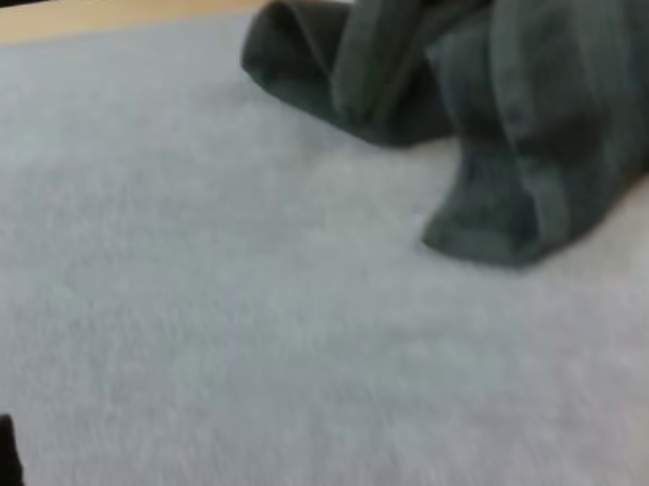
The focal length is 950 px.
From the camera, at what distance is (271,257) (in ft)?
1.80

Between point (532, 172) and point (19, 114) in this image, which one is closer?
point (532, 172)

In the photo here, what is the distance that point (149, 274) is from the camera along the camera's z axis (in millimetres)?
573

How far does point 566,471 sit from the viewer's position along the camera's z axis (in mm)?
420

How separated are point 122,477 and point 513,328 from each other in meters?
0.21

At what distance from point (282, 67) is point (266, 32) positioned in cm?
2.4

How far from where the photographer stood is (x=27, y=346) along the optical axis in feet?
1.87

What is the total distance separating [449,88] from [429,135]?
0.105 feet

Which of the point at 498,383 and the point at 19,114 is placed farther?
the point at 19,114

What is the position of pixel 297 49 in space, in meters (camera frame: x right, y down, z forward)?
(-0.016, -0.120, 0.594)

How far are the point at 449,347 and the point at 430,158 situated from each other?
129 mm

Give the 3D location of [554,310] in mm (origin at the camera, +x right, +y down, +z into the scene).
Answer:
(114, 33, 470)

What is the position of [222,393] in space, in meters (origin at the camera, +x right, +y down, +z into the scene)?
(-0.054, 0.080, 0.504)

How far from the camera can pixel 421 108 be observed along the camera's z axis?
56.0 centimetres

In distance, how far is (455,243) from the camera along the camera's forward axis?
1.673 ft

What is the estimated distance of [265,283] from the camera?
0.54m

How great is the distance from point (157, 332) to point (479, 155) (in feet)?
0.68

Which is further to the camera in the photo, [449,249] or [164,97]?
[164,97]

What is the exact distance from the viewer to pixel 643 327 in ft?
1.48

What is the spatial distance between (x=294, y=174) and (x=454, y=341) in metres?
0.16

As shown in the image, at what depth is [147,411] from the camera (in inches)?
20.17
